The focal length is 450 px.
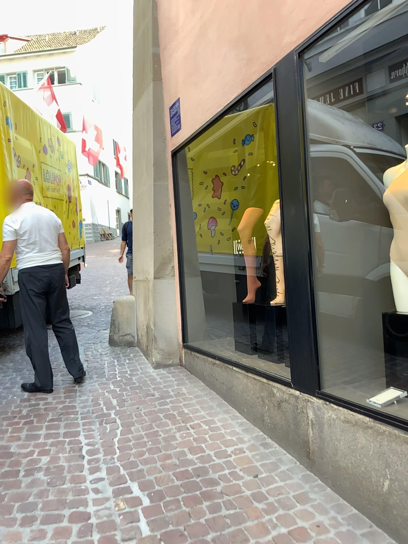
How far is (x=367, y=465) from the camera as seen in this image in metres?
2.03

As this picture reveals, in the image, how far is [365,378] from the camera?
2.47 m

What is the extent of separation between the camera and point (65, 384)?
374 cm

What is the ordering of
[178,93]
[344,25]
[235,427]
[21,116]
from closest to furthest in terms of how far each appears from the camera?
[344,25] < [235,427] < [178,93] < [21,116]

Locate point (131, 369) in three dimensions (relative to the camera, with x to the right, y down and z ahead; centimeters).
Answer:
(-66, 89, 408)

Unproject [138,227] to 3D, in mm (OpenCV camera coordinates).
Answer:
(-664, -428, 4504)

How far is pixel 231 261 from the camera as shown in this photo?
14.0ft

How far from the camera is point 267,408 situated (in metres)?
2.79

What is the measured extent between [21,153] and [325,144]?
356 cm

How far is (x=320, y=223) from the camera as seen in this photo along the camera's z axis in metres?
2.42

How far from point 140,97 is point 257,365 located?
2817 mm

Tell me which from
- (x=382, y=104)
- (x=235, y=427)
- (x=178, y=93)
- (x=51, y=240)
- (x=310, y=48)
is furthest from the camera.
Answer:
(x=178, y=93)

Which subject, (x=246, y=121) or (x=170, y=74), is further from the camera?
(x=170, y=74)

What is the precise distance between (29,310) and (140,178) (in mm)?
1643

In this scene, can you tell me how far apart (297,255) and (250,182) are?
5.66 ft

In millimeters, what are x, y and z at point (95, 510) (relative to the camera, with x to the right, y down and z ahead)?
(-517, 1135, 2145)

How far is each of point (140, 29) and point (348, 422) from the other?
401 centimetres

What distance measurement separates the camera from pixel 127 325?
15.5ft

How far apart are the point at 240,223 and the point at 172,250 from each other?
86 centimetres

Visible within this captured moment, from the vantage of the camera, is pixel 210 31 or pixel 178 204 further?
pixel 178 204

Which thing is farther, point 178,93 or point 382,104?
point 178,93

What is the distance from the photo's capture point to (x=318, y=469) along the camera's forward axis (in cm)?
237

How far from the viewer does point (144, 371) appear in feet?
13.2
